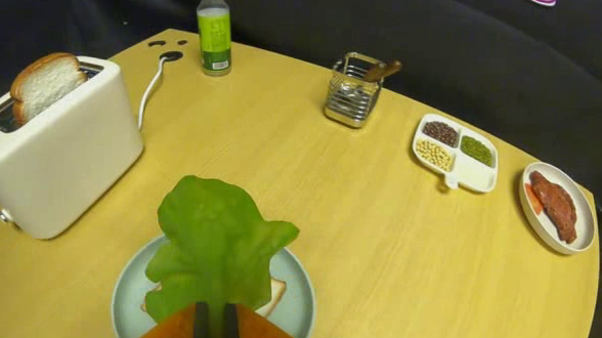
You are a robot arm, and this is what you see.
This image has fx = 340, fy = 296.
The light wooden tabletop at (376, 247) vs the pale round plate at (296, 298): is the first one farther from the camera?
yes
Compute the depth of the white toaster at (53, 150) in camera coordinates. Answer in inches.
~11 inches
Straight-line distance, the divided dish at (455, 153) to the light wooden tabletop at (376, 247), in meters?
~0.25 meters
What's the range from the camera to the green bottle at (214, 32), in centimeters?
~56 centimeters
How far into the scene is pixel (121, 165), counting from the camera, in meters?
~0.40 meters
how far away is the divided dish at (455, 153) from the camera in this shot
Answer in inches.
~20 inches
